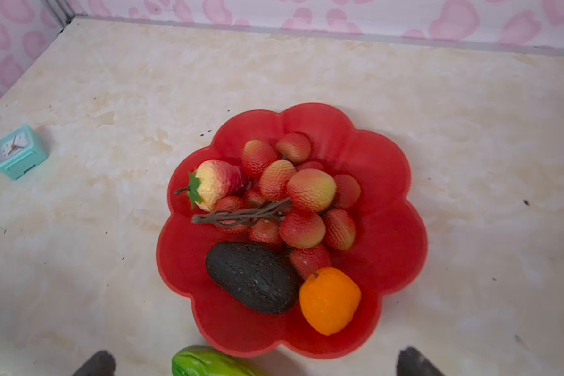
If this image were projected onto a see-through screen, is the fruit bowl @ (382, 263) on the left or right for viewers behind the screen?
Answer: left
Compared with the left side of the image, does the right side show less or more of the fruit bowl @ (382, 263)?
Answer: more
